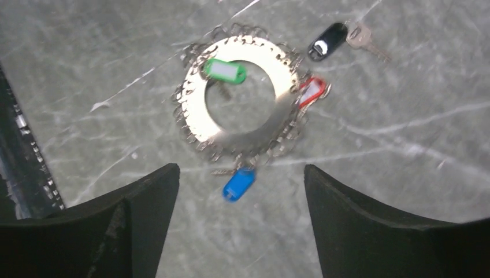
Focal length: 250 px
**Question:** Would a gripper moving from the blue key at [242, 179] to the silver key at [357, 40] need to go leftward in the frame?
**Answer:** no

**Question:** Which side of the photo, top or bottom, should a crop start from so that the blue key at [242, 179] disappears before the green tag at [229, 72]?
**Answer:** bottom

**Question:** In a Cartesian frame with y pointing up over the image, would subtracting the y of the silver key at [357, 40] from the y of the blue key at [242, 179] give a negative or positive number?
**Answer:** negative

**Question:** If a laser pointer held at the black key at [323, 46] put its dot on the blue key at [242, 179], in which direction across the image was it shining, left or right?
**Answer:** left

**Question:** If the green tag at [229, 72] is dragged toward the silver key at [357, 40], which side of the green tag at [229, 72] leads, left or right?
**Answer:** right

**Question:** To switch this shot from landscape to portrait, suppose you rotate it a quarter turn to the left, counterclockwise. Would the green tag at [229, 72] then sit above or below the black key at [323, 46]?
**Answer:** below

